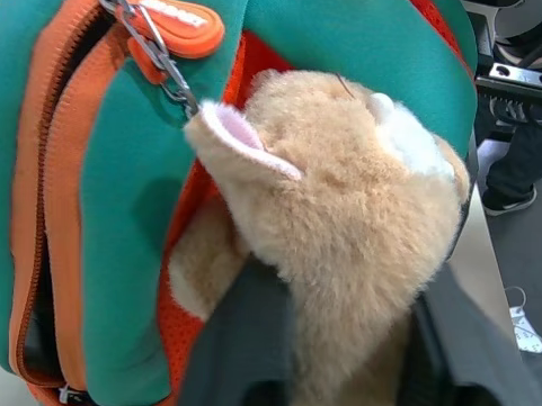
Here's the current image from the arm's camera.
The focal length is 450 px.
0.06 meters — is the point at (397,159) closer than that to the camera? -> Nope.
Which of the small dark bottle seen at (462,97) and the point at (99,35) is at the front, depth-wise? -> This image doesn't seem to have a small dark bottle in it.
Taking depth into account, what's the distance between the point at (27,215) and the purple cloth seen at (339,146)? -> There isn't a purple cloth in this view.
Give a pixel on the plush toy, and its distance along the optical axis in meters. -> (338,219), 0.070 meters
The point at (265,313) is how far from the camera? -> I'd say 0.065 meters.
